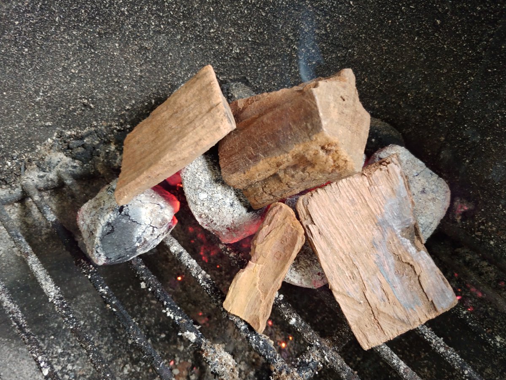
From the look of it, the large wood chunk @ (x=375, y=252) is 23.1cm from the camera.
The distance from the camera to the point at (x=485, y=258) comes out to 27.5cm.
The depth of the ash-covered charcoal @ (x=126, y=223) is 24.4cm.
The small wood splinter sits 23.3cm from the camera.
